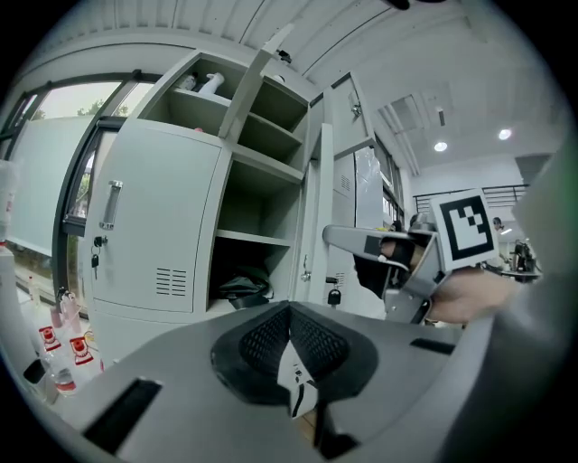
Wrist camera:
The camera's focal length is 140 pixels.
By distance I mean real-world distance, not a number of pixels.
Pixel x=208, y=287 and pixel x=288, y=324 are 28.3 centimeters apart.
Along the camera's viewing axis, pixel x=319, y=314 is 8.7 centimeters out.
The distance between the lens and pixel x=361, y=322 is 6.9 centimeters.
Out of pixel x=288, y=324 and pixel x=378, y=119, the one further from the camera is pixel x=378, y=119.
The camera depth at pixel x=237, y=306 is 33.6 centimeters.
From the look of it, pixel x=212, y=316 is 28.5 centimeters from the camera.
